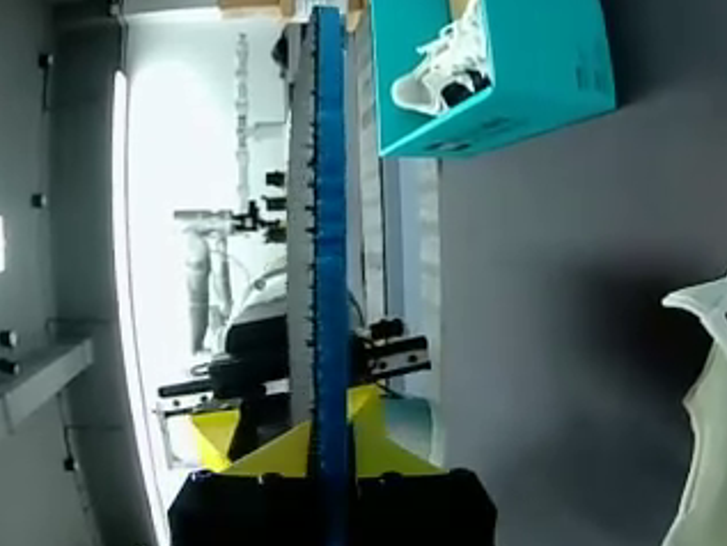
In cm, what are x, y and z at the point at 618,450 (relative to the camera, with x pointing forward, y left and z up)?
(40.9, -25.4, -17.8)

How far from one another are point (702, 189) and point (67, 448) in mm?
5502

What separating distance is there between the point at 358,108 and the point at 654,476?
1.333m

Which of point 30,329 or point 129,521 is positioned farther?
point 129,521

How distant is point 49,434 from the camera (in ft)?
12.556

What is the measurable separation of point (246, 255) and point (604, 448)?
4.233 meters

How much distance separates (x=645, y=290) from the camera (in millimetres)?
378

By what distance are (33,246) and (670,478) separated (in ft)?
16.260

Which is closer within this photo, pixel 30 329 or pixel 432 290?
pixel 432 290

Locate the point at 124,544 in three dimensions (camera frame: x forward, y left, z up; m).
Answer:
(4.594, 2.782, -3.314)

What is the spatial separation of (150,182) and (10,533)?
3.587 meters

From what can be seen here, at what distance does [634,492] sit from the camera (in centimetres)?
37.9

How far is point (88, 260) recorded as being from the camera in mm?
4313

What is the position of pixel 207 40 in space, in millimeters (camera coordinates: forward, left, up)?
(4266, 1554, 2342)

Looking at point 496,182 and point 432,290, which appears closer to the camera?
point 496,182

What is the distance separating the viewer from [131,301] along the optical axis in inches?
177.87

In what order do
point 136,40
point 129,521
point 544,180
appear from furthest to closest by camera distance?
point 129,521 → point 136,40 → point 544,180

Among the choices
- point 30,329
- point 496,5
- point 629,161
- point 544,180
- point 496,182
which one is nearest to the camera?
point 496,5

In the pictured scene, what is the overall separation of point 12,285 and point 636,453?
4.574 meters

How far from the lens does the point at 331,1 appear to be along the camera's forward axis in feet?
7.917

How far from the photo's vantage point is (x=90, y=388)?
4.434m

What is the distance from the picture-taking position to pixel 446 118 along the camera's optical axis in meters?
0.455

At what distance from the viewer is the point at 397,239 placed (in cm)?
116.2
